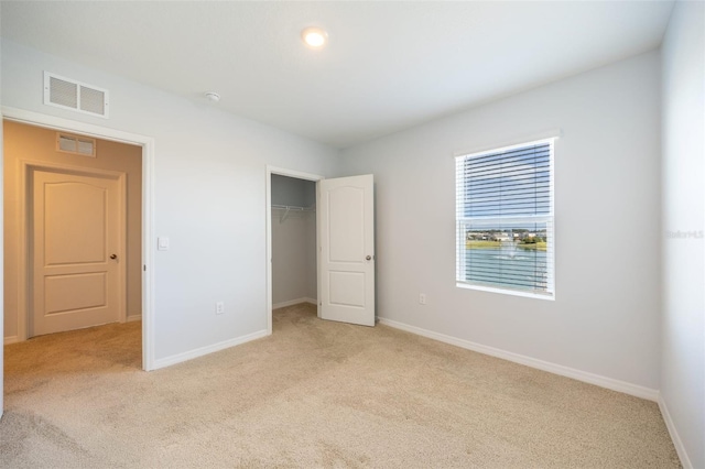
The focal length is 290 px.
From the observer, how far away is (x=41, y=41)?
2010 millimetres

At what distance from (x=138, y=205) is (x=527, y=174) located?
4933 mm

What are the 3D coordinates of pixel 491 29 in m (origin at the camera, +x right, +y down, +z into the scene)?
(0.92, -1.35, 1.89)

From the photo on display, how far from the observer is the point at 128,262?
406 centimetres

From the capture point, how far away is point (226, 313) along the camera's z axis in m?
3.16

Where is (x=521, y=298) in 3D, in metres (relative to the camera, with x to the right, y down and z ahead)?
(1.60, 0.61, 2.72)

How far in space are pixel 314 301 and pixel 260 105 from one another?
3.43 m

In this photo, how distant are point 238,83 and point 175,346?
254 cm

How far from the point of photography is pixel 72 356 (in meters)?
2.88

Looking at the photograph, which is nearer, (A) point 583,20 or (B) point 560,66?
(A) point 583,20

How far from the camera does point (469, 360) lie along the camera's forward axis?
278cm

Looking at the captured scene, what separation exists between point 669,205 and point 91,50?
4.11 m

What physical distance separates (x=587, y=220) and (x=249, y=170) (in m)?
3.36

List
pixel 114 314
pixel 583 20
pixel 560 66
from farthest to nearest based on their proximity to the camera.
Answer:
1. pixel 114 314
2. pixel 560 66
3. pixel 583 20

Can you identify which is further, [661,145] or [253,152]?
[253,152]

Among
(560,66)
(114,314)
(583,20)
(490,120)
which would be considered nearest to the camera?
(583,20)

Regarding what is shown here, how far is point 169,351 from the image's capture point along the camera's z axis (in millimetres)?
2729

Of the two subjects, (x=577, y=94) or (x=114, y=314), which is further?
(x=114, y=314)

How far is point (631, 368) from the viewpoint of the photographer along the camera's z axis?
2178 mm

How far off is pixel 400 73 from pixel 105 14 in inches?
79.6

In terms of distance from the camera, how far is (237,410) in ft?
6.59

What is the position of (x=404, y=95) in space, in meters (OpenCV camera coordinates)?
(0.51, -1.35, 2.78)

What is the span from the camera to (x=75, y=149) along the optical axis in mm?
3629
